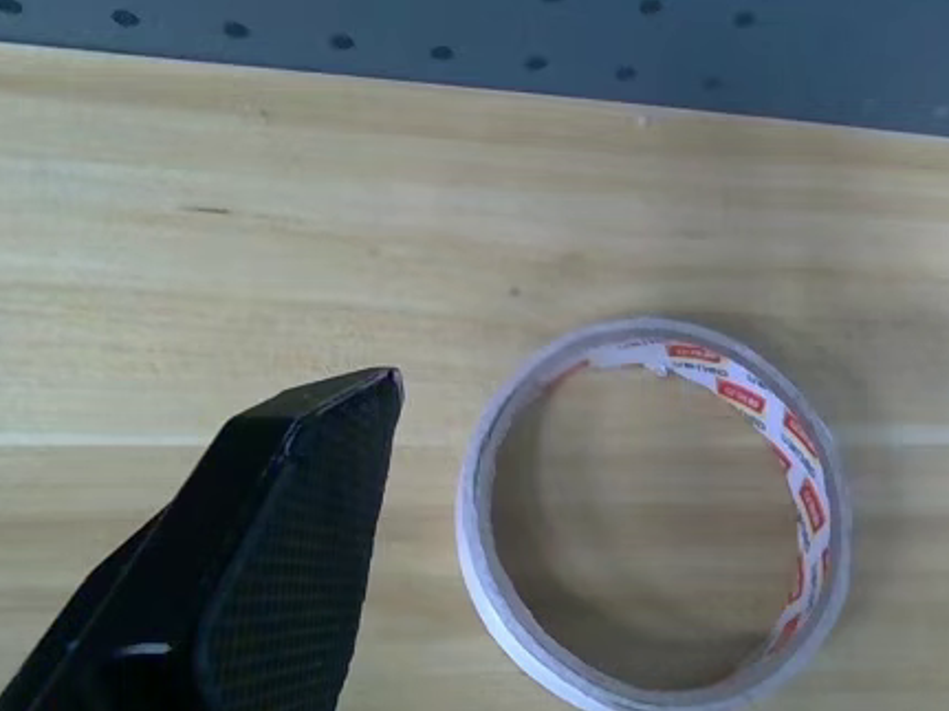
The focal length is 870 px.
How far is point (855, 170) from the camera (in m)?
0.273
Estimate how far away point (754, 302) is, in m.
0.244
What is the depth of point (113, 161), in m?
0.213
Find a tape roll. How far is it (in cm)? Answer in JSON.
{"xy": [705, 357], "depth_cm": 22.0}
